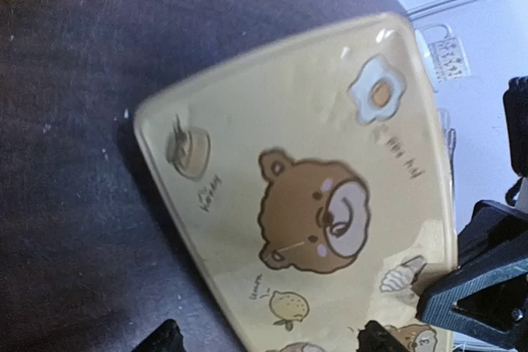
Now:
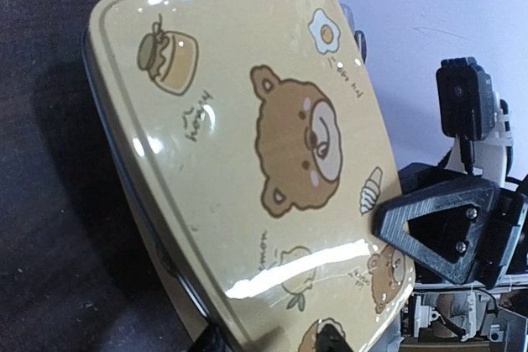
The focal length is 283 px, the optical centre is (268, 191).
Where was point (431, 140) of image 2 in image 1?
hidden
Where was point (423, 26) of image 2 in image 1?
[498, 126]
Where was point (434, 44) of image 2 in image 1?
[505, 141]
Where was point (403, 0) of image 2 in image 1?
[485, 104]
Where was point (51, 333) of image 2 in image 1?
on the gripper
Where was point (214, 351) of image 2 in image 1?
on the gripper
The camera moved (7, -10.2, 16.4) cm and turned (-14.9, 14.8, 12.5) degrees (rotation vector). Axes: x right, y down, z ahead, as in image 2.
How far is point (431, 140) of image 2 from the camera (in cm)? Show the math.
Match in image 1: hidden, so can't triangulate
Estimated depth ≈ 54.1 cm
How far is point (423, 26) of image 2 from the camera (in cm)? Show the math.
Match in image 1: (498, 126)
Lens distortion: too large to triangulate
Estimated depth ≈ 45.1 cm
